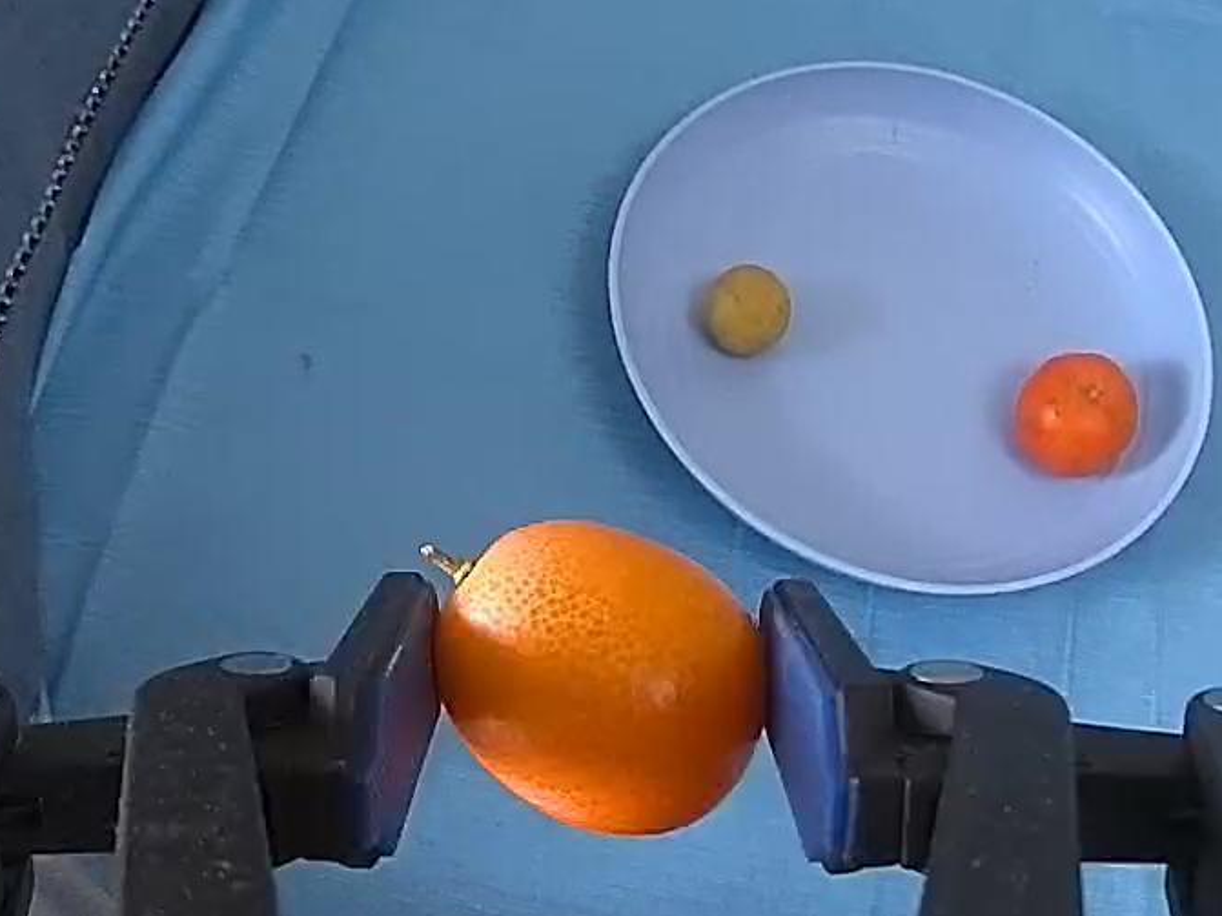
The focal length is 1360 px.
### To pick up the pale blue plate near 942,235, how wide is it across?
19.6 cm

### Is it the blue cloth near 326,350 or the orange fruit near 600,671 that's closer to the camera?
The orange fruit

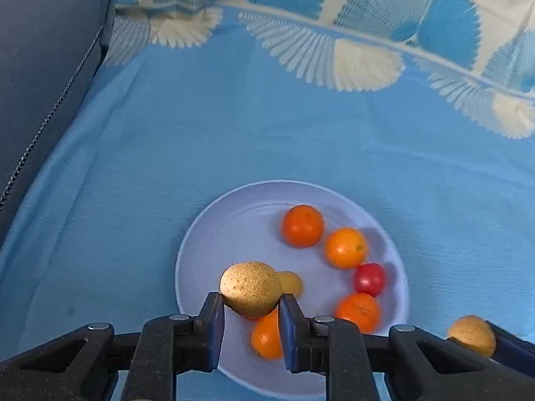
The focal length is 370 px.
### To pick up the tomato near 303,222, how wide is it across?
3.8 cm

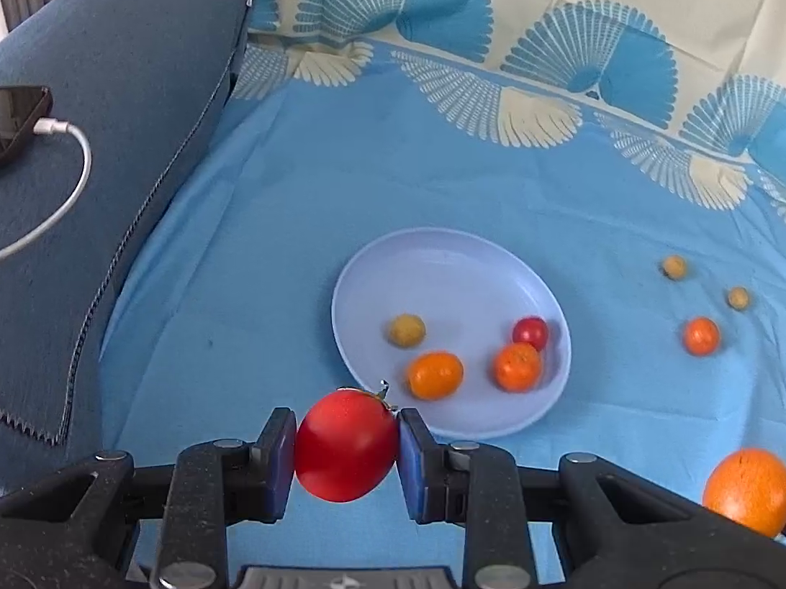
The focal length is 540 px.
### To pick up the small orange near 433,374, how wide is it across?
4.2 cm

